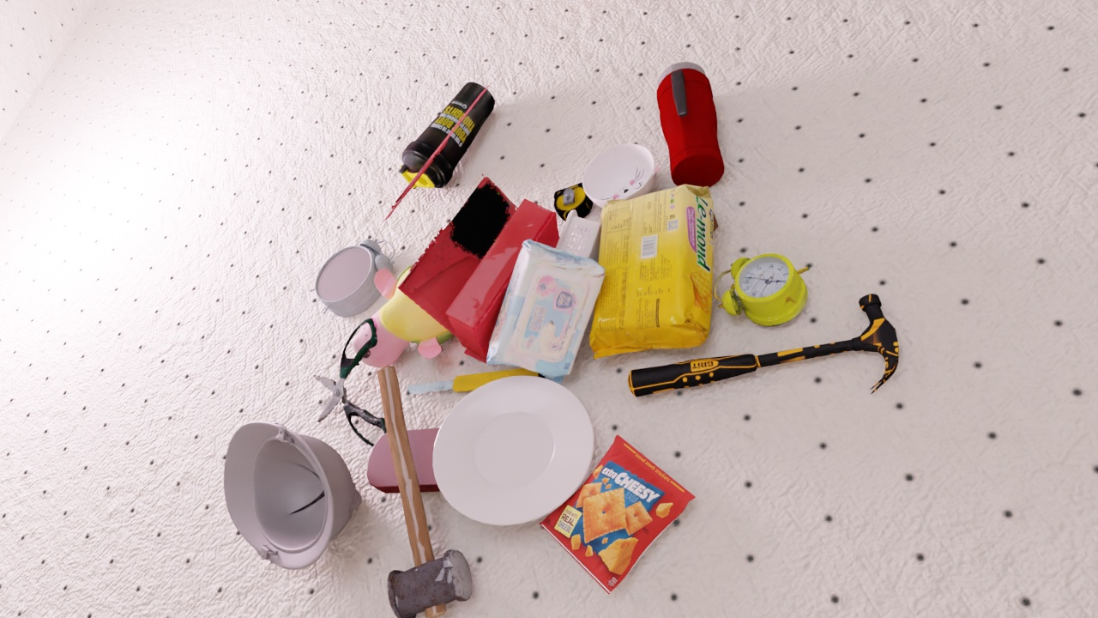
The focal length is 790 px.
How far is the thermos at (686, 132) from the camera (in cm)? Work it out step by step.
Edge pixels: (680, 62), (700, 186)
True size across the line of sight ≈ 18.7 cm
Size in pixels = √((700 - 680)² + (186 - 62)²) = 126 px
Distance from the camera = focal length · true size / size in pixels = 790 · 18.7 / 126 = 117.2 cm
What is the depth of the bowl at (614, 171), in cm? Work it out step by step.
Edge pixels: (582, 184), (655, 162)
True size across the line of sight ≈ 11.6 cm
Size in pixels = √((655 - 582)² + (184 - 162)²) = 76 px
Distance from the camera = focal length · true size / size in pixels = 790 · 11.6 / 76 = 120.6 cm
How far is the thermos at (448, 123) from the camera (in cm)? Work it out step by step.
Edge pixels: (491, 93), (408, 181)
True size across the line of sight ≈ 21.7 cm
Size in pixels = √((491 - 408)² + (181 - 93)²) = 121 px
Distance from the camera = focal length · true size / size in pixels = 790 · 21.7 / 121 = 141.7 cm
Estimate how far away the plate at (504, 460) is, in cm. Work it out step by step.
Edge pixels: (433, 451), (594, 451)
True size across the line of sight ≈ 20.5 cm
Size in pixels = 594 - 433 = 161 px
Distance from the camera = focal length · true size / size in pixels = 790 · 20.5 / 161 = 100.6 cm
